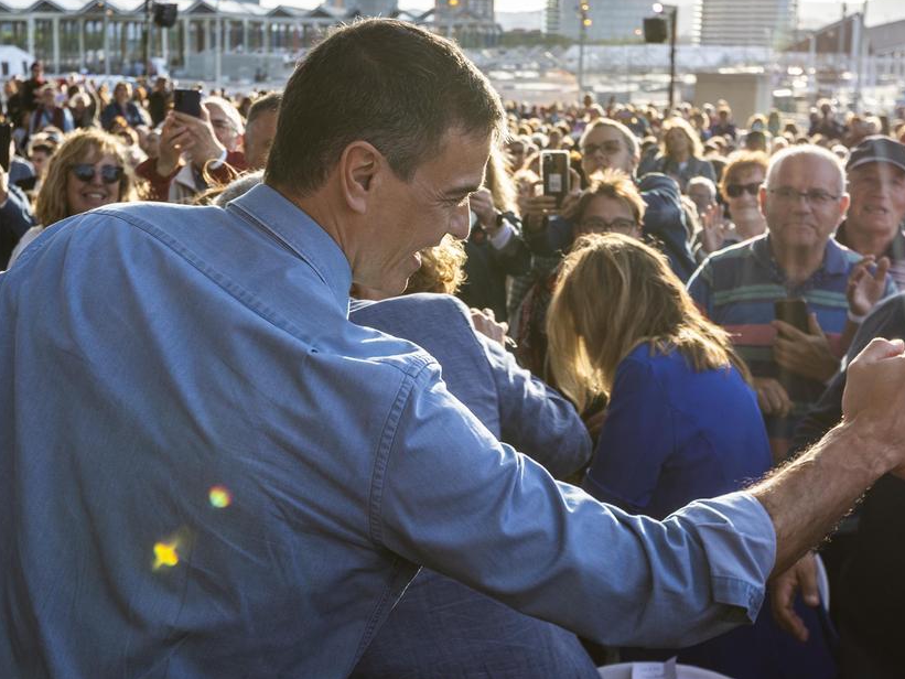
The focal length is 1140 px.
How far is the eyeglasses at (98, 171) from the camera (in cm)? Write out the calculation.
Endpoints: (71, 173), (125, 173)
True size ~ 23.7 cm
Apparent size = 125 - 71 = 54 px
Distance = focal length * true size / apparent size = 1140 * 23.7 / 54 = 500.3 cm
